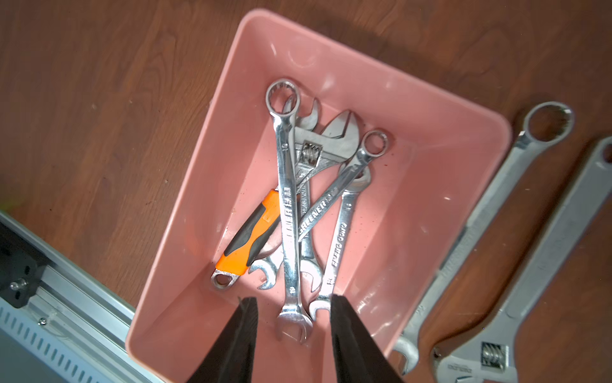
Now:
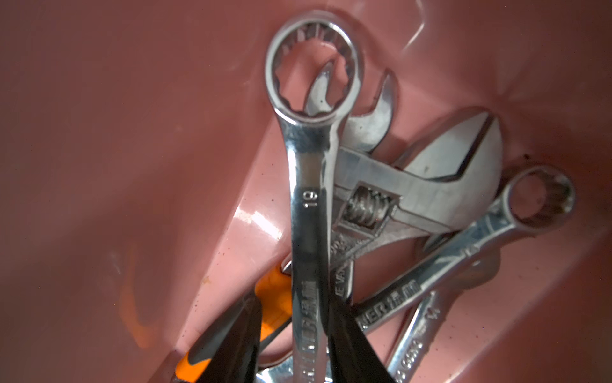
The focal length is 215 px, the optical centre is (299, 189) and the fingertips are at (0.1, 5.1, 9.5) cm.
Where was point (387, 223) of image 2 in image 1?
[319, 160]
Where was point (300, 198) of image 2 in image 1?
[280, 147]
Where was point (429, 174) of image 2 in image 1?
[331, 135]
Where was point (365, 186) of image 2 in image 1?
[308, 143]
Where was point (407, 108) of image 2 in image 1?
[325, 113]
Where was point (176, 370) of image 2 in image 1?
[217, 265]
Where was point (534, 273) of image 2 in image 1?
[390, 183]
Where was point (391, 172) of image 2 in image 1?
[317, 135]
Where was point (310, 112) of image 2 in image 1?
[283, 112]
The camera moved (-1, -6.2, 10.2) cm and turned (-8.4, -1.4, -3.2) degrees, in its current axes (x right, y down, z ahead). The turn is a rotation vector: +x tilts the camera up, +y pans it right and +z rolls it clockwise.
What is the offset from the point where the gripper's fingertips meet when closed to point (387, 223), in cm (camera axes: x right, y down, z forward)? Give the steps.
Same point in image 1: (319, 160)
Lens distortion: small, but non-square pixels can throw off triangulation
Depth ≈ 8.3 cm
Right of the camera = (x - centre x) · depth / focal length = (387 - 299) · 8.3 / 215 = 3.4 cm
Down from the camera = (y - centre y) · depth / focal length = (223 - 189) · 8.3 / 215 = 1.3 cm
From the fingertips = (right, down, depth) - fingertips = (3.4, 1.3, 8.3) - (0.1, 5.1, 9.5) = (3.3, -3.8, -1.2) cm
Is that point where the fingertips would close? no
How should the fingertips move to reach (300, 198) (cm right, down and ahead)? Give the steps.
Same point in image 1: (280, 147)
Lens distortion: small, but non-square pixels can throw off triangulation
Depth ≈ 7.7 cm
Right of the camera = (x - centre x) · depth / focal length = (300 - 299) · 7.7 / 215 = 0.0 cm
Down from the camera = (y - centre y) · depth / focal length = (198 - 189) · 7.7 / 215 = 0.3 cm
From the fingertips = (right, down, depth) - fingertips = (0.0, 0.3, 7.7) - (0.1, 5.1, 9.5) = (-0.1, -4.8, -1.8) cm
Is that point where the fingertips would close? no
